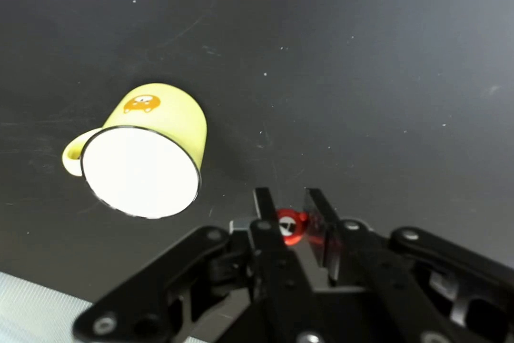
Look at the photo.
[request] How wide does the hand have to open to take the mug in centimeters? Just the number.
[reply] 11.8
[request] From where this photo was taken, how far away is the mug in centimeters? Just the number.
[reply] 26.4
